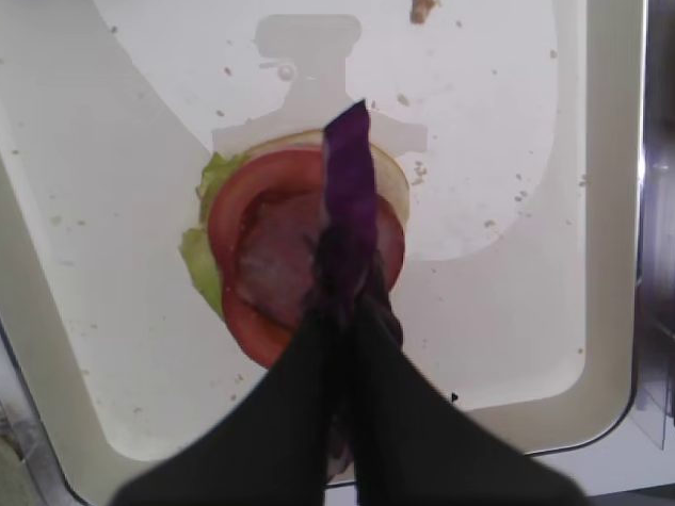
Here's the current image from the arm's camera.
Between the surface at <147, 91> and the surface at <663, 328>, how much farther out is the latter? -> approx. 1.3 inches
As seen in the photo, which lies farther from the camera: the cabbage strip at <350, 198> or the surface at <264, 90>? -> the surface at <264, 90>
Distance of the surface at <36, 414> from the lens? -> approx. 8.9 inches
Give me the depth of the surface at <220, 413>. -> approx. 10.1 inches
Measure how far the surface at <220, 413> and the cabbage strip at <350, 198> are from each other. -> approx. 6.9 inches
